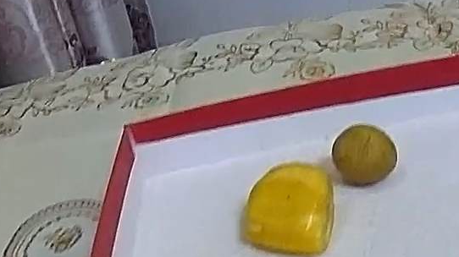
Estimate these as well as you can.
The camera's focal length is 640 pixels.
**Question:** Which way does the small greenish-brown fruit seen at 363,151 travel if it's shoved inward, toward the photo's middle, left or right?
**Answer:** left

**Question:** Where, right or left, would the small greenish-brown fruit seen at 363,151 be in a left-right mirrored copy of the picture?
**Answer:** left

